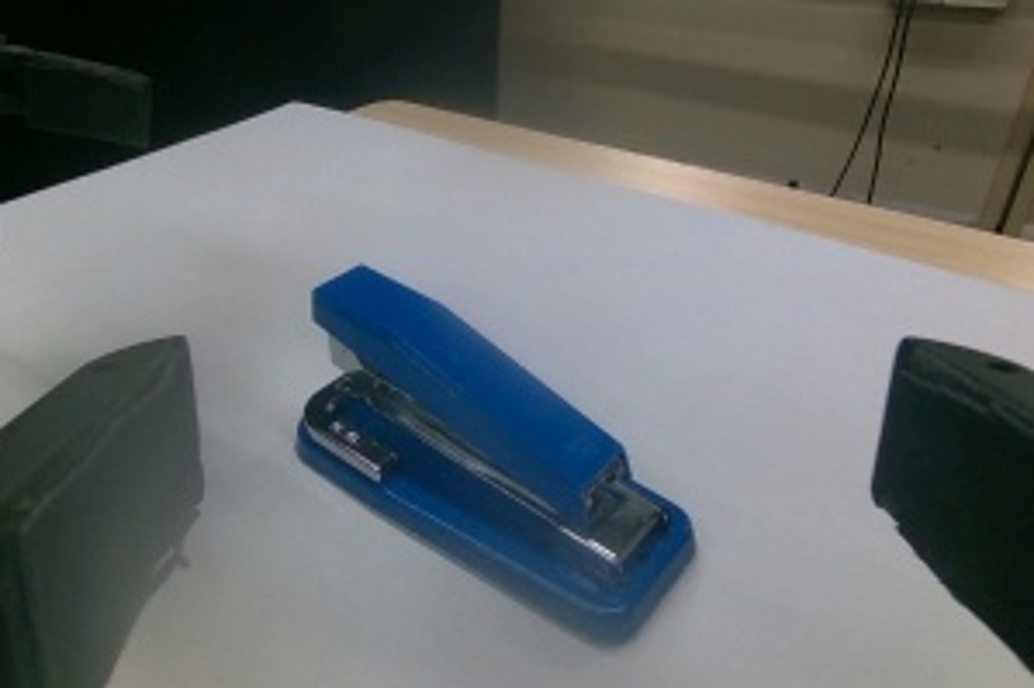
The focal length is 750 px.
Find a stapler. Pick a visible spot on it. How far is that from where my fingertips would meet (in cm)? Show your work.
Where the fingertips would meet: pixel (525, 360), depth ~ 11.2 cm
Stapler: pixel (437, 430), depth ~ 23.4 cm
Forward = object depth - fingertip depth = 23.4 - 11.2 = 12.2 cm
Right of the fingertips ~ -1.8 cm
Down from the fingertips ~ 2.9 cm
Total distance = sqrt(forward**2 + right**2 + down**2) = sqrt(12.2**2 + (-1.8)**2 + 2.9**2) = 12.7 cm
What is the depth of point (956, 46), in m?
1.21
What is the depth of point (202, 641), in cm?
20.3
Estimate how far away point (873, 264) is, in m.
0.35
